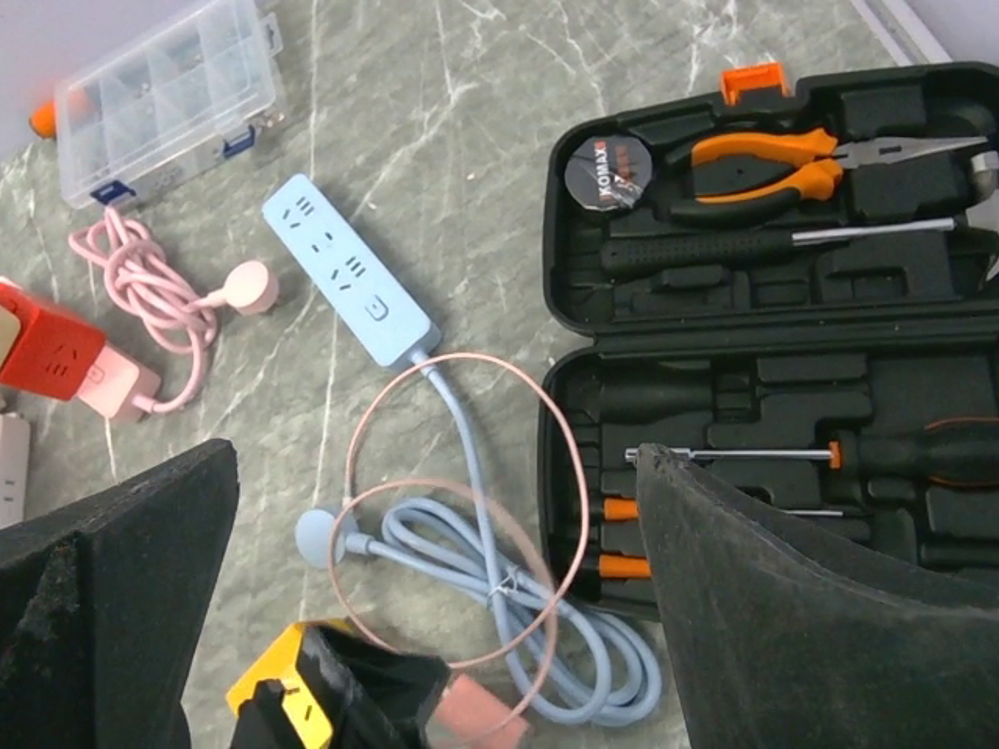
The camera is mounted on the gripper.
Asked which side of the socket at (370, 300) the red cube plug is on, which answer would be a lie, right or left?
right

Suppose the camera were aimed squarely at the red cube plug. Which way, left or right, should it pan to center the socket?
right

